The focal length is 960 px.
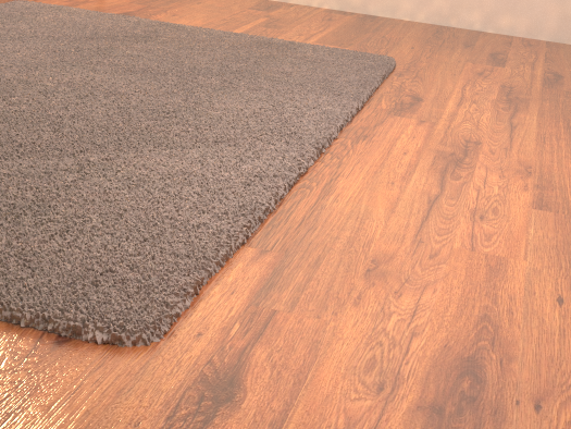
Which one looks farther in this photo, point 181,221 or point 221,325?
point 181,221

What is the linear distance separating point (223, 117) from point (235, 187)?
48 cm

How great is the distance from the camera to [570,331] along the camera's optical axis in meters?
1.36

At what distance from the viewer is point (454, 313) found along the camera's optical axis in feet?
4.51

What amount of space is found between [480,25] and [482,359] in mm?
2826

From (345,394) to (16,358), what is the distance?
1.29ft

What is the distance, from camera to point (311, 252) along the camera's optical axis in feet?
5.06

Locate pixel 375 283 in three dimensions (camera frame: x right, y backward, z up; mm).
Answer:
(136, -1448, -104)

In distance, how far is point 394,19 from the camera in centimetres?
393

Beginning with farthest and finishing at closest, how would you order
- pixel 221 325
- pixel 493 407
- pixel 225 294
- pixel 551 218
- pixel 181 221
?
pixel 551 218 > pixel 181 221 > pixel 225 294 > pixel 221 325 > pixel 493 407

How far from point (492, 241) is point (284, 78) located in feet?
3.59

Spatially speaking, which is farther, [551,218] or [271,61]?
[271,61]

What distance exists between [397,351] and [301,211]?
0.52m

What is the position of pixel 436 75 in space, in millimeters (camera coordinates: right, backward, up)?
(457, -2970, 413)

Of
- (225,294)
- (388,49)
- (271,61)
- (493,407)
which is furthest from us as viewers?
(388,49)

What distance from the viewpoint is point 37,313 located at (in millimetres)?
1207

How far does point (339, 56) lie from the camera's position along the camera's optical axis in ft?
9.79

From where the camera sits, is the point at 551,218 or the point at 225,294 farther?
the point at 551,218

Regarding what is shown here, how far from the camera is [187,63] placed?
2.66 m

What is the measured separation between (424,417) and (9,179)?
90 cm

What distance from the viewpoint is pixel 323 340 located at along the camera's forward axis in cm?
126

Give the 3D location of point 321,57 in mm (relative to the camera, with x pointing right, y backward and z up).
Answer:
(108, -2950, 463)

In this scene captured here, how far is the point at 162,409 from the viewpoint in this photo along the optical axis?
1056 mm
